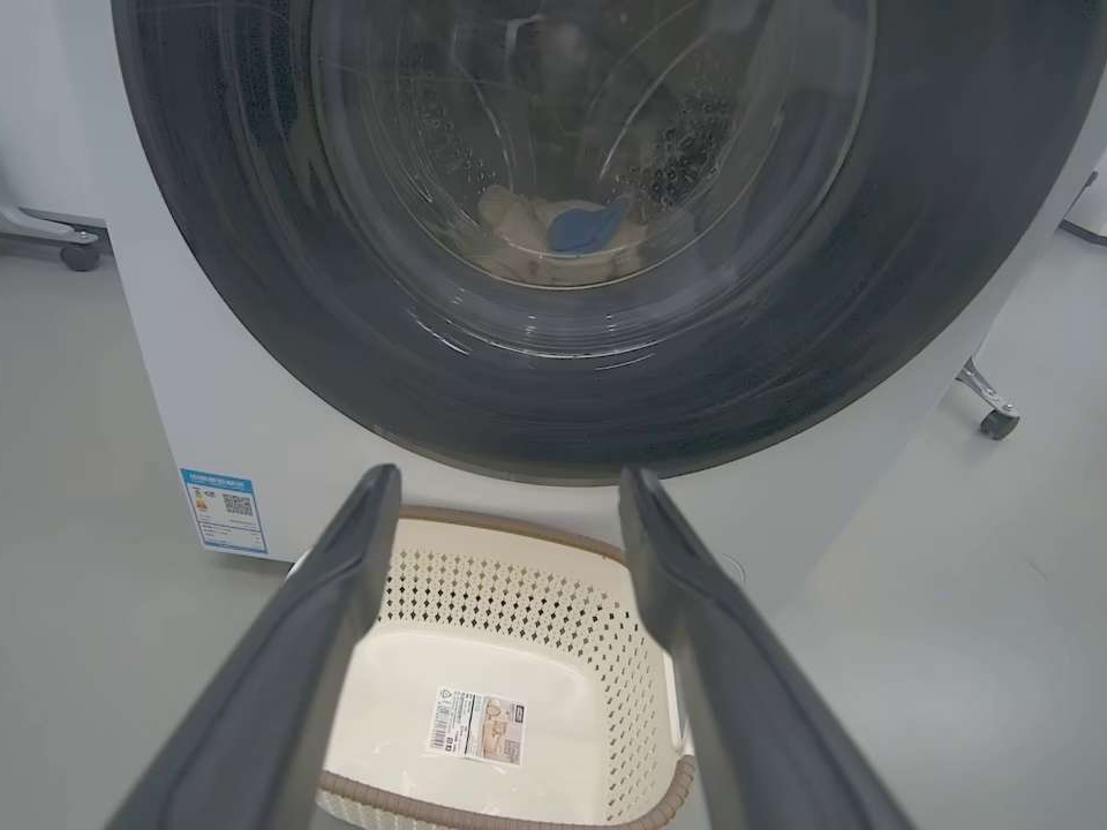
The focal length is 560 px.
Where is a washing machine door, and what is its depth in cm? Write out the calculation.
Position in the image: (925, 288)
Edges: (187, 242), (1016, 242)
Span in pixels = 1016 − 187 = 829 px
Real span ≈ 47.3 cm
Distance = focal length × real span ÷ span in pixels = 560 × 47.3 ÷ 829 = 32.0 cm
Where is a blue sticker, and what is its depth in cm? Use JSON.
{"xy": [224, 510], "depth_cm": 53.9}
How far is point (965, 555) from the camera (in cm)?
77.8
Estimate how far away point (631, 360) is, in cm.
39.1
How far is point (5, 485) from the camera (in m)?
0.649
